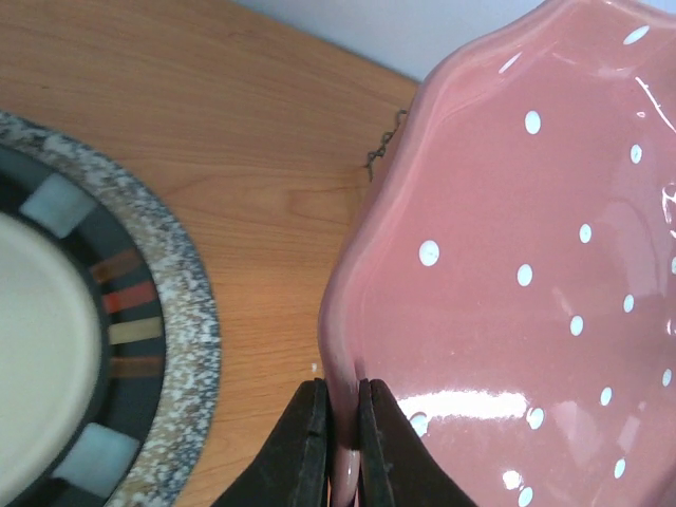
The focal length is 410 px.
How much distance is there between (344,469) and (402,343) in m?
0.037

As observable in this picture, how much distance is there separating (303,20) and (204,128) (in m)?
0.191

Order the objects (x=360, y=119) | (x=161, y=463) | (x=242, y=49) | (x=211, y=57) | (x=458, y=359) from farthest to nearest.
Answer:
(x=360, y=119) > (x=242, y=49) > (x=211, y=57) > (x=161, y=463) > (x=458, y=359)

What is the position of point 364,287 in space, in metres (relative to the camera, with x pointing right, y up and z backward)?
(0.007, -0.008, -0.099)

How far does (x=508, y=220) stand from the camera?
124mm

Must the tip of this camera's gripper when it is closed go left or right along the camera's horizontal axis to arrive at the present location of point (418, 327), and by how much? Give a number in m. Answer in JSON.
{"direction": "right", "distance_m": 0.021}

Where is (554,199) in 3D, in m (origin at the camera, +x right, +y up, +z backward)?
(0.072, 0.018, -0.135)

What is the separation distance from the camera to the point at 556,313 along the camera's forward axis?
0.138 meters

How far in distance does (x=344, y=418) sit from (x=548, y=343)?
89 mm

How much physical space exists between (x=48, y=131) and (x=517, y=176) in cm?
25.6

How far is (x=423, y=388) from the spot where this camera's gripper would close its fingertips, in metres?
0.027

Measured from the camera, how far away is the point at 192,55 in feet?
1.129

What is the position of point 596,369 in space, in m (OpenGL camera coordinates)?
(0.095, -0.042, -0.149)

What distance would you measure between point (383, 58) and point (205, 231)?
1.108 ft

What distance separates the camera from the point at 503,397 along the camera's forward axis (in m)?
0.126

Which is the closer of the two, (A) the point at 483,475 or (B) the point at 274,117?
(A) the point at 483,475

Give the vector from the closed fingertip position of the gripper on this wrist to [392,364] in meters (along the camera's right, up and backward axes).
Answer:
(0.014, 0.007, -0.011)

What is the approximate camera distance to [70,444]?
20.3 cm

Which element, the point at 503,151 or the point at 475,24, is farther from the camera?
the point at 475,24

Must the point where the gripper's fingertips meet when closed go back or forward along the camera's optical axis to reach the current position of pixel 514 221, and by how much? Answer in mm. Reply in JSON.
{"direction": "forward", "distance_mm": 31}

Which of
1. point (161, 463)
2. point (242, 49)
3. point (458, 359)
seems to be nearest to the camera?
point (458, 359)

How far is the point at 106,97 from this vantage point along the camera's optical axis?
289 mm

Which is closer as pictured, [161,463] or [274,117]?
[161,463]

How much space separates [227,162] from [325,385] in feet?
0.921

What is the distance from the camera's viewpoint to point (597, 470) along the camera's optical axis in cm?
14.9

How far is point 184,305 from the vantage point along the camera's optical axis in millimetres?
266

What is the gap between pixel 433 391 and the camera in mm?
113
